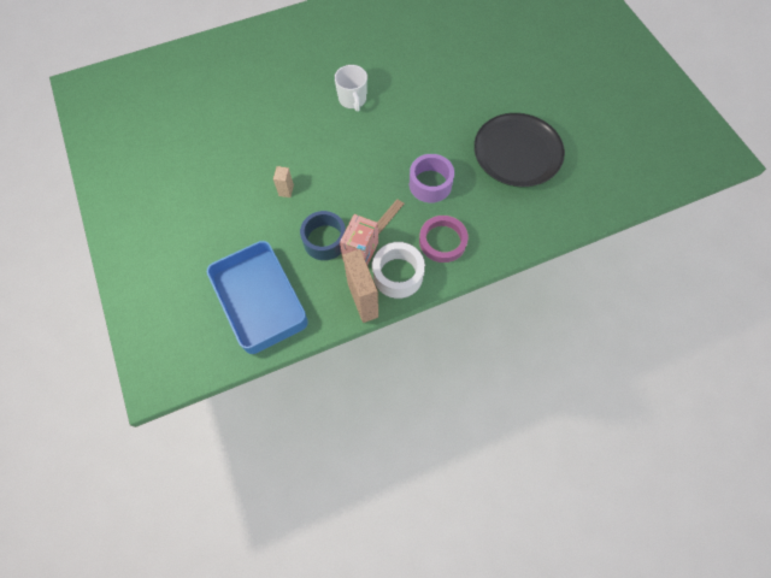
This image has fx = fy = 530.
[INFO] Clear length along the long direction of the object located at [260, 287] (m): 0.195
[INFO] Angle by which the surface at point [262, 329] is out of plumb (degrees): 90
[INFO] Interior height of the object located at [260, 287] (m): 0.040
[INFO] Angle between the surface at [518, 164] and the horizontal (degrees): 0
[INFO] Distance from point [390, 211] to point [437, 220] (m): 0.108
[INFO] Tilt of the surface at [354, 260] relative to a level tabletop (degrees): 1
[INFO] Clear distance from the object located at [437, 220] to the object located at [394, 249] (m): 0.023
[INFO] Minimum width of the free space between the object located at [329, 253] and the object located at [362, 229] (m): 0.009
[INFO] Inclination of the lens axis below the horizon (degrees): 67
